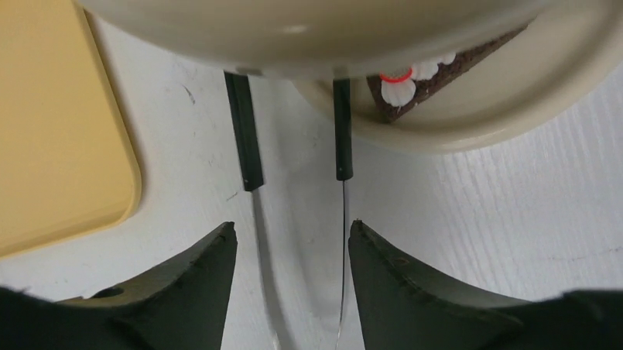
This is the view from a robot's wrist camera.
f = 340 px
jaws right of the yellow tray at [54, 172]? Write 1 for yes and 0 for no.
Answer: 1
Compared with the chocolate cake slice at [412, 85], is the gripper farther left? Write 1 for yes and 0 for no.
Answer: 1
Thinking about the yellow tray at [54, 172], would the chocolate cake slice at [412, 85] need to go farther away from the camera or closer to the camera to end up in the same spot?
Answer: farther
